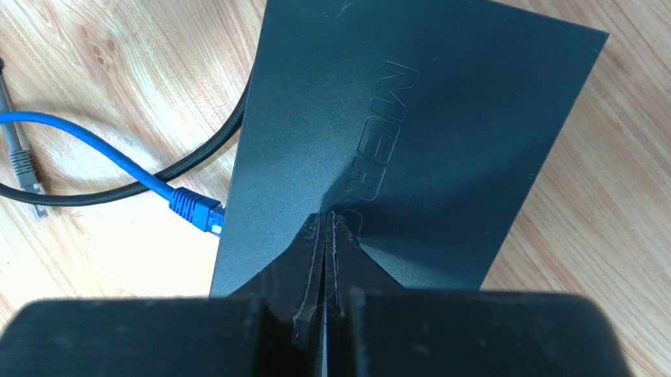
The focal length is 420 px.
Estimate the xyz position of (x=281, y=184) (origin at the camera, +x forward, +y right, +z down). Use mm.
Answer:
(152, -20, -2)

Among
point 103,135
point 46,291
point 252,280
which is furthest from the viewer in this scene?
point 46,291

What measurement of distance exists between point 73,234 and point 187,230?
96 mm

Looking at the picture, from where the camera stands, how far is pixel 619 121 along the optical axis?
13.3 centimetres

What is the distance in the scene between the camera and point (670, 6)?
12.1 centimetres

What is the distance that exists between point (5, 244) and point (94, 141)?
0.156 m

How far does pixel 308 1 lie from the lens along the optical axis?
0.127 metres

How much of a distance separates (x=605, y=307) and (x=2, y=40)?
12.88 inches

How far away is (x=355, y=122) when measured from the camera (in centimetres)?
13.5

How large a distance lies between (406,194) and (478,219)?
0.94 inches

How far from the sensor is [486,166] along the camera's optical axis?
127 mm

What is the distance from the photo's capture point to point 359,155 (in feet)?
0.454

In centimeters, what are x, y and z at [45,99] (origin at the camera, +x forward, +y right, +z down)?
(23.1, -16.7, -5.2)

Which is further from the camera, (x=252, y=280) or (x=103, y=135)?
(x=103, y=135)

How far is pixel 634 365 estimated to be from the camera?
0.507 ft

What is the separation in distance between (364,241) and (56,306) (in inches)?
4.68

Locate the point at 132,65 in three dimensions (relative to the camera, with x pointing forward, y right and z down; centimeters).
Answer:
(20.1, -10.1, -6.1)

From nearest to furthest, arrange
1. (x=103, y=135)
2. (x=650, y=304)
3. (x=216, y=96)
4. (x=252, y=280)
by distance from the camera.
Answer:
(x=252, y=280) → (x=650, y=304) → (x=216, y=96) → (x=103, y=135)

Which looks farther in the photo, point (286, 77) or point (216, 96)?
point (216, 96)

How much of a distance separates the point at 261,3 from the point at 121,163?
0.339 ft

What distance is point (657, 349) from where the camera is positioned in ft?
0.492

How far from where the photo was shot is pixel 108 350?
1.24 inches

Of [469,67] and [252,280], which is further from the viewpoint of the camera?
[469,67]
